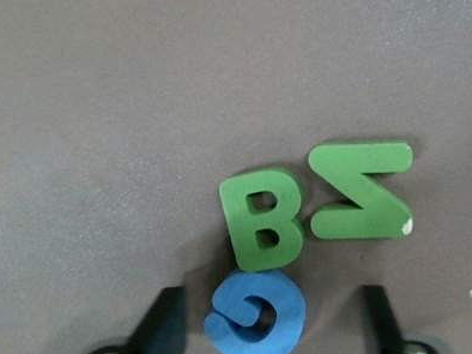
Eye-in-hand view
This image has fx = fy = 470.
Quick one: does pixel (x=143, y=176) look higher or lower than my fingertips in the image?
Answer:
higher
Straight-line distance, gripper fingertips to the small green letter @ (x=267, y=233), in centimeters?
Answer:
3.1
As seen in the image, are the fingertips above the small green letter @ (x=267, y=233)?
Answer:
no
